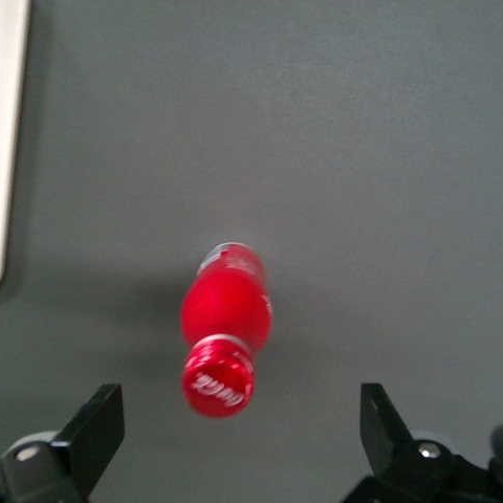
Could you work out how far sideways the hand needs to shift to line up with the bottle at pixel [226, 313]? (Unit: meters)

0.007 left

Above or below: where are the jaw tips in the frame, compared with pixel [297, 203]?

below

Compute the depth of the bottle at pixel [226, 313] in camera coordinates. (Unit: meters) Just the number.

0.189

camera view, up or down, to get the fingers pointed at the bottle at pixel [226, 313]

up

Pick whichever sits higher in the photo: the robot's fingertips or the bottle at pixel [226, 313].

the bottle at pixel [226, 313]

